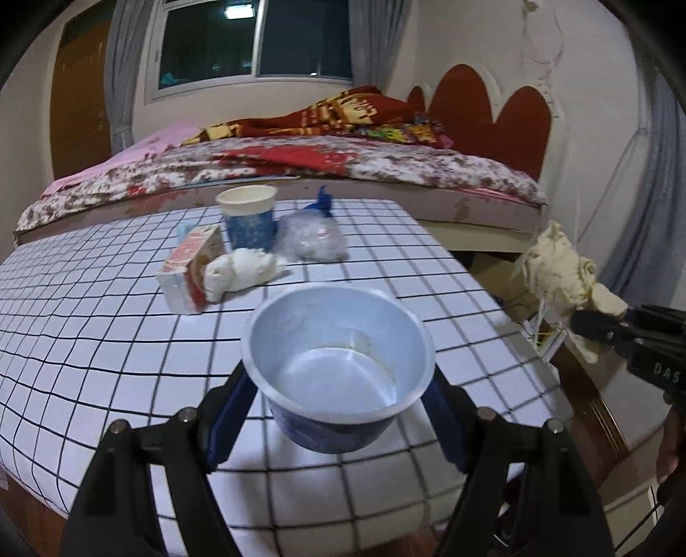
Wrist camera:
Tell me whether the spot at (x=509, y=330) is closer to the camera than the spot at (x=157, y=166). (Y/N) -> Y
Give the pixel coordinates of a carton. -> (x=191, y=270)
